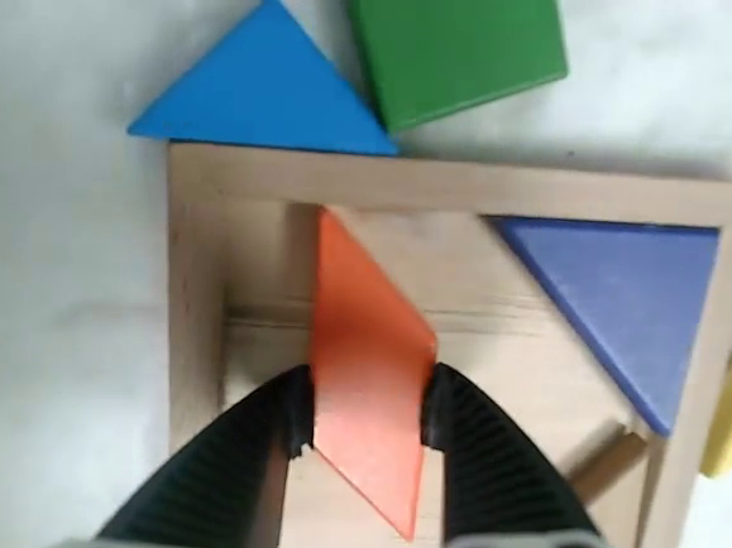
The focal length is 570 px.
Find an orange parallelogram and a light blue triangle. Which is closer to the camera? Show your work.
Orange parallelogram: at (369, 366), depth ≈ 12.5 cm
Light blue triangle: at (262, 95), depth ≈ 10.4 cm
Comparison: 10.4 < 12.5
Answer: light blue triangle
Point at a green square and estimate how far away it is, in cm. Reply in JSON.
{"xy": [457, 49], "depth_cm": 10.7}
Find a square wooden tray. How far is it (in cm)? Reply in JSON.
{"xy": [197, 316], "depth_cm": 11.6}
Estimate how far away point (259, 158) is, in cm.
10.8
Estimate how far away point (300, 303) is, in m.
0.126
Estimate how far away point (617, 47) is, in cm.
12.1
